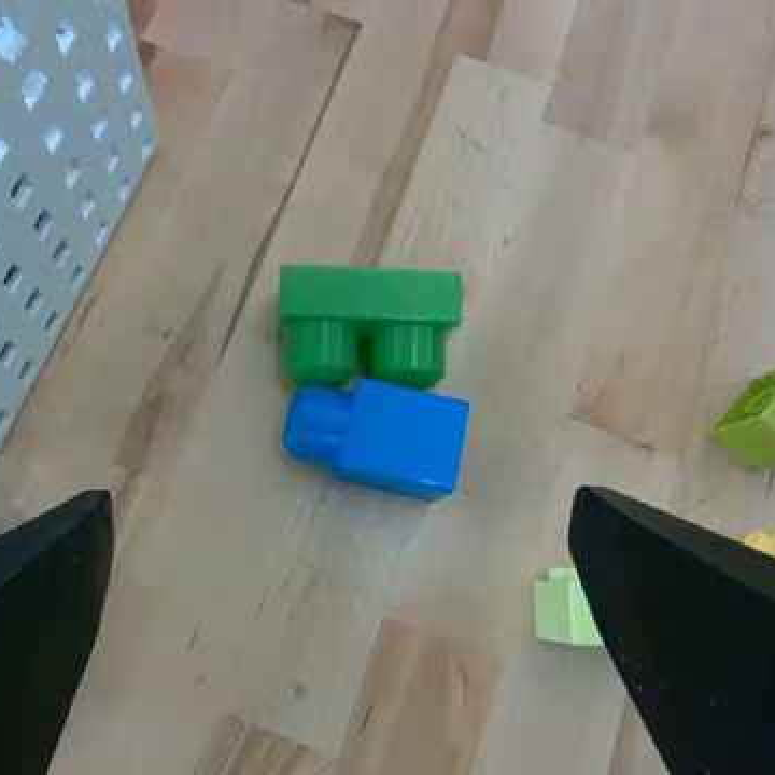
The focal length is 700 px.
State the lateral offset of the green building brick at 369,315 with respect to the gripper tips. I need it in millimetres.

In the left-right direction, the green building brick at 369,315 is displaced from the claw by 18 millimetres right.

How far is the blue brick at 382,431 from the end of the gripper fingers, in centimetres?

From the fingertips, the distance to the blue brick at 382,431 comes to 12.3 centimetres.

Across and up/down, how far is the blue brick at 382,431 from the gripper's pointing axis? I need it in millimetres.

The sideways and vertical offset from the gripper's axis to the blue brick at 382,431 is 21 millimetres right and 35 millimetres down.

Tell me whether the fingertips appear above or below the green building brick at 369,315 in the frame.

In the frame, the fingertips are below the green building brick at 369,315.

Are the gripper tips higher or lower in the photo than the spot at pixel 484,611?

The gripper tips are higher in the photo.

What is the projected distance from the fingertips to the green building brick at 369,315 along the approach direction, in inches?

Along the tool axis, the green building brick at 369,315 sits beyond the tool tip by 5.4 inches.

